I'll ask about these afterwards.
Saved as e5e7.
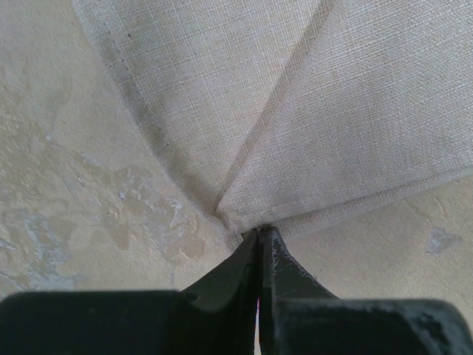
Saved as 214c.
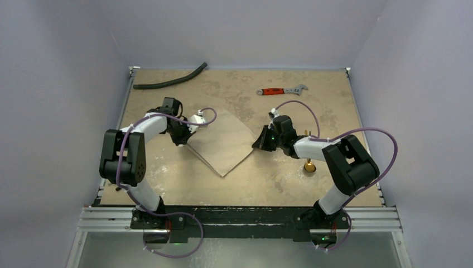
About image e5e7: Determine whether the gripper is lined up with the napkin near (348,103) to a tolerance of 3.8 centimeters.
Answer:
Nope.
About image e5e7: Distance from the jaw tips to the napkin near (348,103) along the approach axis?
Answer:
2.5 centimeters.
